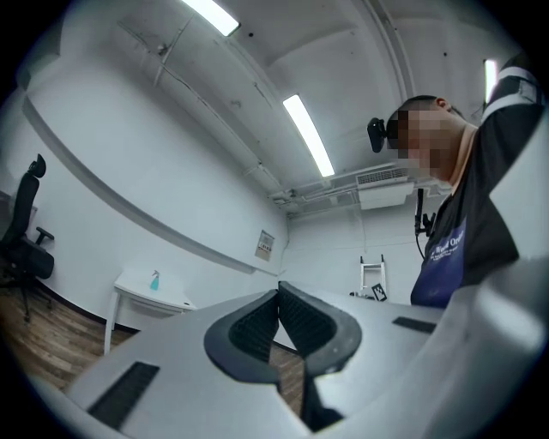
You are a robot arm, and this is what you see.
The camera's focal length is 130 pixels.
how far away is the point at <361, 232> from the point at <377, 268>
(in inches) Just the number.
30.2
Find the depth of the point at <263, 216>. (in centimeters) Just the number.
270.7
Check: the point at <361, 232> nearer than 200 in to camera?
yes
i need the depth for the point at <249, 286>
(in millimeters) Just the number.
2268
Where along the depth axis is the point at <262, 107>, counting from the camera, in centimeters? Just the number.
157.8
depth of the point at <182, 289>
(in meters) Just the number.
1.377
